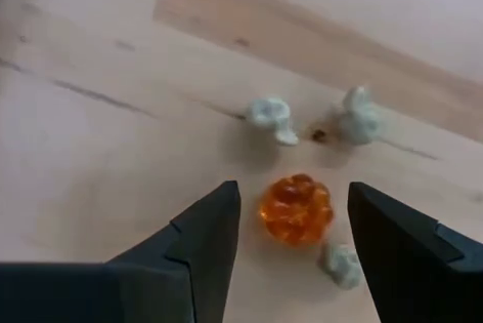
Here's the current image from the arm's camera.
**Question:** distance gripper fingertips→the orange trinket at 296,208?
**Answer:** 0.2 inches

